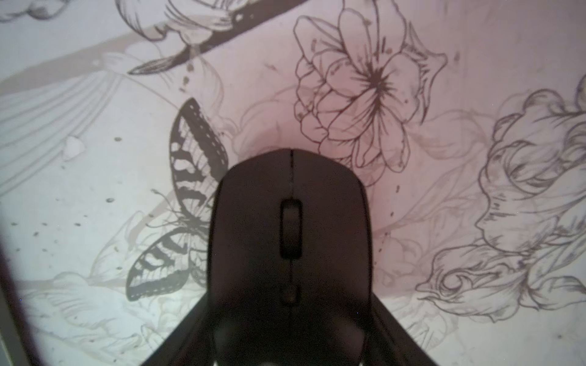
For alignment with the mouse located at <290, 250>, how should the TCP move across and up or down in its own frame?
right by 0.0 cm and up by 3.9 cm

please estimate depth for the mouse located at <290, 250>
6.7 cm

